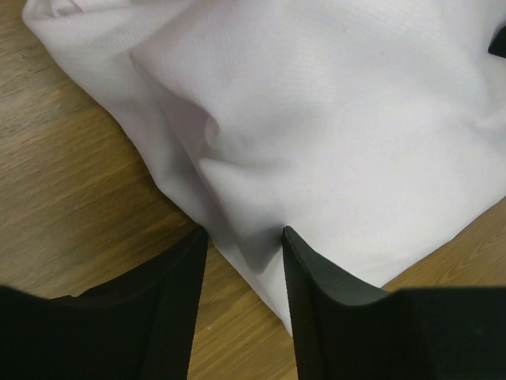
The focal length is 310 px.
Measured only along the gripper's pointing direction, how far away from the fingertips is the white cloth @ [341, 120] in cm? -> approximately 3.4 cm
Is the white cloth left or right of the gripper, and by how much in cm? -> right by 4.6 cm
